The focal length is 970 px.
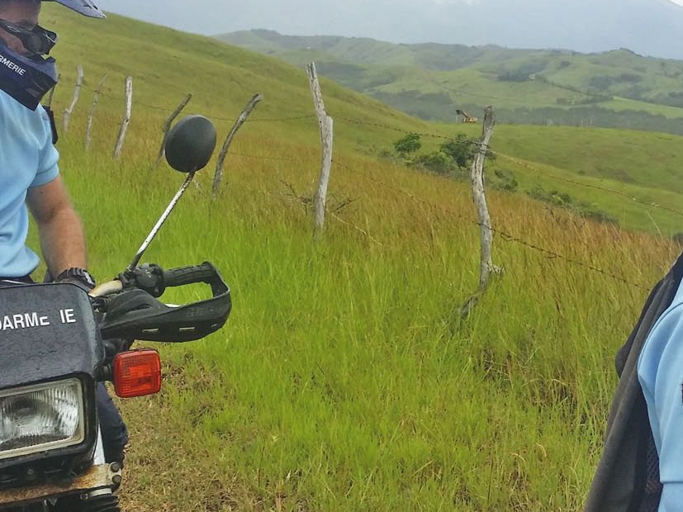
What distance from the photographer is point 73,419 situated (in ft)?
7.59

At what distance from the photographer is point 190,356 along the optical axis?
6.20 meters

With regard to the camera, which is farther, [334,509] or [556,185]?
[556,185]

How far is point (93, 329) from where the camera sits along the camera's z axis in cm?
241

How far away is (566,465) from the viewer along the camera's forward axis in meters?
4.37

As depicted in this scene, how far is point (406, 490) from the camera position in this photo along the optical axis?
4308 mm

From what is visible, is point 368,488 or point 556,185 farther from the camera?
point 556,185

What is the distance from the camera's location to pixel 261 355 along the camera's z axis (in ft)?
19.4

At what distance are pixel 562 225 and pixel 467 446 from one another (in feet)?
11.6

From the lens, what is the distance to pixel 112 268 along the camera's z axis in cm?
831

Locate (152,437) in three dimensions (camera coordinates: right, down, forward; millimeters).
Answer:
(-958, 926, 5237)

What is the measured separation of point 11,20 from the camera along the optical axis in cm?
317

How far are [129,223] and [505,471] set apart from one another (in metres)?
6.05

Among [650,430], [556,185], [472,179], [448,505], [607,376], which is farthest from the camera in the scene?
[556,185]

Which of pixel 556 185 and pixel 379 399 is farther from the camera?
pixel 556 185

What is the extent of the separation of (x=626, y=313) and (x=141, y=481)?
279 centimetres

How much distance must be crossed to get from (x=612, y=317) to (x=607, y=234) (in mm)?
2014

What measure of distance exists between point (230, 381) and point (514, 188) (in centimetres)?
1426

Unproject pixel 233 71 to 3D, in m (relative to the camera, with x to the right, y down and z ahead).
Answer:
(-8.40, -14.58, 76.62)

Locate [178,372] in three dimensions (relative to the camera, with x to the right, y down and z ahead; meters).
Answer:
(-0.96, 0.69, 6.03)

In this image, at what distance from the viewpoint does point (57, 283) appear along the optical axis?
2454mm

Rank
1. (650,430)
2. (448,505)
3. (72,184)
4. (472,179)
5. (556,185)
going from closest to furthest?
(650,430) → (448,505) → (472,179) → (72,184) → (556,185)

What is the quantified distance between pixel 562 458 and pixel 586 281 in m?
1.82
